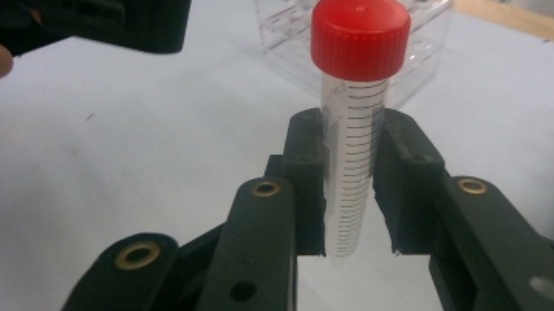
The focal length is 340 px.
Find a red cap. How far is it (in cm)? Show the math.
Position in the image: (359, 20)
Endpoints: (313, 37), (407, 37)
Size in the image = 407 − 313 = 94 px
True size ≈ 1.8 cm
Distance from the camera = focal length × true size / size in the image = 340 × 1.8 / 94 = 6.5 cm
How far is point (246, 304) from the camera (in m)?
0.05
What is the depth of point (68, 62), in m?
0.34
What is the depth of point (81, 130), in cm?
27.3
